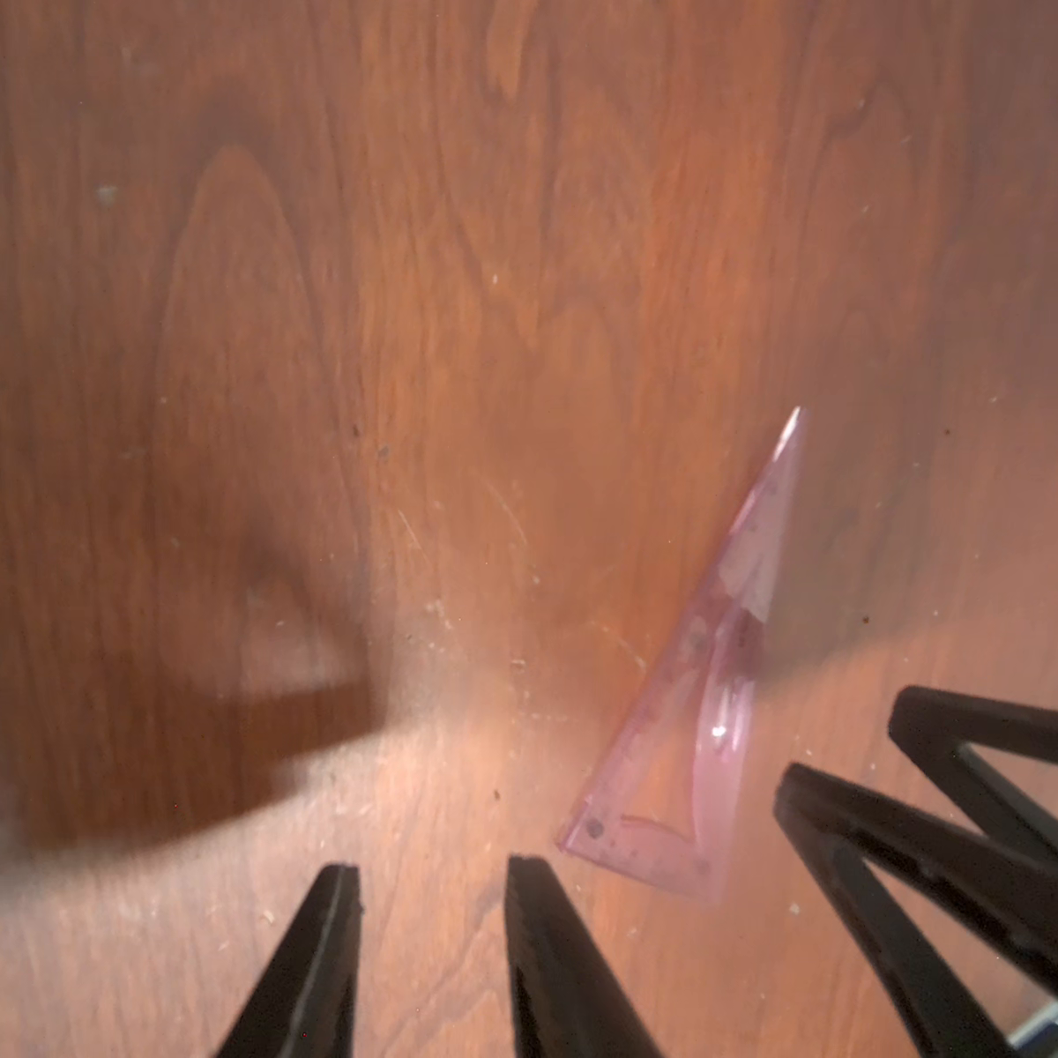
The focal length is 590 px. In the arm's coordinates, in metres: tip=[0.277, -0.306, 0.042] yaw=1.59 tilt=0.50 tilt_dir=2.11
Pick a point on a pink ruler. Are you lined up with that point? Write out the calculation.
Pink ruler: pixel (701, 677)
Where the gripper would land: (384, 775)
Offset right in the picture ≈ 0.086 m
Offset up in the picture ≈ 0.002 m
Picture right, in the arm's axes = (cos(yaw), sin(yaw)) = (cos(1.59), sin(1.59)) = (-0.019, 1.000)
Picture up, in the arm's axes = (-sin(yaw), cos(yaw)) = (-1.000, -0.019)
Move = offset right × picture right + offset up × picture up = 0.086 × (-0.019, 1.000) + 0.002 × (-1.000, -0.019) = (-0.004, 0.086) m
Goal = tip + move = (0.277, -0.306) + (-0.004, 0.086) = (0.273, -0.220) m
Length of the move = √((-0.004)² + 0.086²) = 0.086 m
Lined up (within 0.02 m)? 0.086 ≥ 0.02, so no
